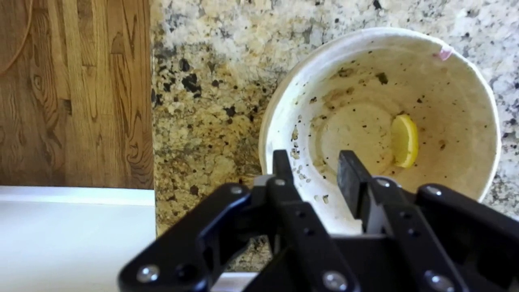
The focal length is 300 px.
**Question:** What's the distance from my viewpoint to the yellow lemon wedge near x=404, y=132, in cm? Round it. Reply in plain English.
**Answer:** From where the picture was taken, the yellow lemon wedge near x=404, y=132 is about 30 cm away.

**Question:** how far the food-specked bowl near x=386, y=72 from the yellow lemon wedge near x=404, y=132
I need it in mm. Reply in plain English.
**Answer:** From the food-specked bowl near x=386, y=72 to the yellow lemon wedge near x=404, y=132 it is 62 mm.

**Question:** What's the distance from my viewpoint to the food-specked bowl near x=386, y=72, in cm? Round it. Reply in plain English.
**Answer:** The depth of the food-specked bowl near x=386, y=72 is 29 cm.

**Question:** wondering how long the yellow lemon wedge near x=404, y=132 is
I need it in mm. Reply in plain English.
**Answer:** The estimate for the length of the yellow lemon wedge near x=404, y=132 is 54 mm.

